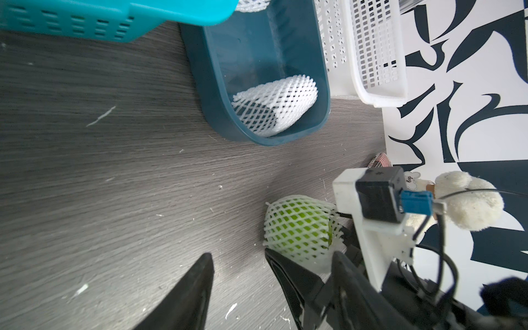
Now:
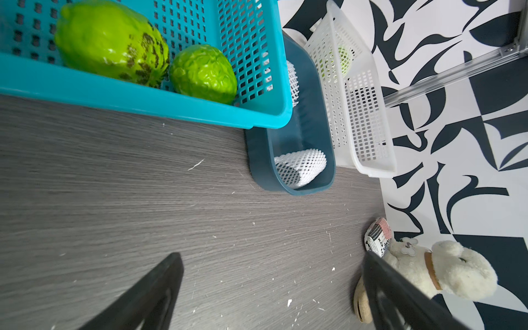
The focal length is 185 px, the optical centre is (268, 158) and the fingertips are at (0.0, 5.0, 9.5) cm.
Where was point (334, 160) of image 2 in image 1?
[328, 89]
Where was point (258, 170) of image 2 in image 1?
[213, 112]
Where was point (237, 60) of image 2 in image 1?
out of view
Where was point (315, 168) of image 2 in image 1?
[300, 103]
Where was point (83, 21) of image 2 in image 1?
out of view
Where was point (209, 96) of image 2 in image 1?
out of view
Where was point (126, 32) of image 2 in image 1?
out of view
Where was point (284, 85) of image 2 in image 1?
out of view
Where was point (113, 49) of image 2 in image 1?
out of view
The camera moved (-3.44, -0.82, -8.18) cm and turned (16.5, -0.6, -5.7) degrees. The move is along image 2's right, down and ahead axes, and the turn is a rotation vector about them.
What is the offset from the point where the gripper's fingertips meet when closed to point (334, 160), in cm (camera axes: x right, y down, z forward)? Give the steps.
In image 1: (328, 89)
Lens distortion: small
Corrected for the turn = (328, 89) rotated by (-16.5, 0.6, 5.7) degrees = (330, 151)
Parallax in y = 151 − 160 = -9 px, too small to triangulate
Estimated depth ≈ 33.2 cm
Right of the camera = (x − centre x) × depth / focal length = (334 − 268) × 33.2 / 185 = 11.8 cm
Down from the camera = (y − centre y) × depth / focal length = (160 − 158) × 33.2 / 185 = 0.4 cm
From the fingertips = (right, down, depth) − fingertips = (11.8, 0.4, 33.2) − (0.0, 5.0, 9.5) = (11.8, -4.6, 23.7) cm
If I closed now, would that point be between the fingertips? no
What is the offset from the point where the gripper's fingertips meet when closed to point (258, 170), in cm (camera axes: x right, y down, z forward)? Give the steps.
In image 1: (213, 112)
Lens distortion: small
Corrected for the turn = (213, 112) rotated by (-16.5, 0.6, 5.7) degrees = (219, 161)
Parallax in x = 219 − 258 = -39 px
Pixels from centre = 219 − 268 = -49 px
Depth = (focal length × move right − pixels from centre × move ahead) / parallax = (185 × (-3.44) − (-49) × (-8.18)) / (-39) = (-636.4 − 400.82) / (-39) = -1037.22 / (-39) = 26.6 cm
Right of the camera ≈ -1.4 cm
Down from the camera ≈ 1.5 cm
From the fingertips = (right, down, depth) − fingertips = (-1.4, 1.5, 26.6) − (0.0, 5.0, 9.5) = (-1.4, -3.5, 17.1) cm
If I closed now, would that point be between the fingertips? no
